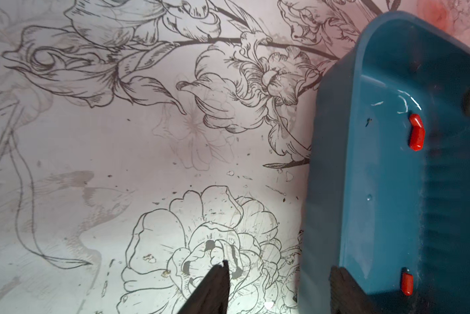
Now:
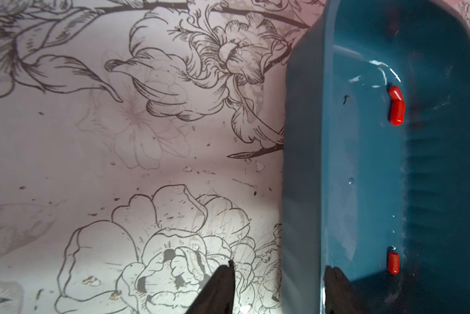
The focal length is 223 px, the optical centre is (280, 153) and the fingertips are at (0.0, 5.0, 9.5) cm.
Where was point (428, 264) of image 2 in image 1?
[443, 288]
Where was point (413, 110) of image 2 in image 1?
[433, 137]
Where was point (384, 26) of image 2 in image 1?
[407, 61]
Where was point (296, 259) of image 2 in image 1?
[317, 260]
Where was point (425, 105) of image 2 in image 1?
[445, 134]
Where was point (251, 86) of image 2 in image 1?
[286, 107]
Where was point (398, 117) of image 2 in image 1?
[418, 143]
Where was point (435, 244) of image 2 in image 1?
[450, 269]
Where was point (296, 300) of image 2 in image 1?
[315, 300]
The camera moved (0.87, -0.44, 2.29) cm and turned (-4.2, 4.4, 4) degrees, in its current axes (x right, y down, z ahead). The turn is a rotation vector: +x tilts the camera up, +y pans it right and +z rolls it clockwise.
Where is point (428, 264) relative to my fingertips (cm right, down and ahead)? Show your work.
Same point in image 1: (443, 288)
Lens distortion: small, but non-square pixels can throw off triangulation
Depth by eye ≈ 20.3 cm
Right of the camera ≈ 13.6 cm
Down from the camera ≈ 9.5 cm
From the fingertips = (right, down, depth) - fingertips = (13.6, 9.5, 20.3) - (0.0, 5.0, 9.5) = (13.6, 4.5, 10.8) cm
Between the fingers? no
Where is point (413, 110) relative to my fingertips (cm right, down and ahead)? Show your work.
Same point in image 1: (433, 137)
Lens distortion: small
With the camera's turn undone = (433, 137) rotated by (4.2, -4.4, -4) degrees = (408, 112)
Disparity in x = 408 - 413 = -5 px, too small to triangulate
Depth by eye ≈ 22.1 cm
Right of the camera ≈ 13.3 cm
Down from the camera ≈ -4.0 cm
From the fingertips = (right, down, depth) - fingertips = (13.3, -4.0, 22.1) - (0.0, 5.0, 9.5) = (13.3, -9.0, 12.6) cm
Between the fingers? no
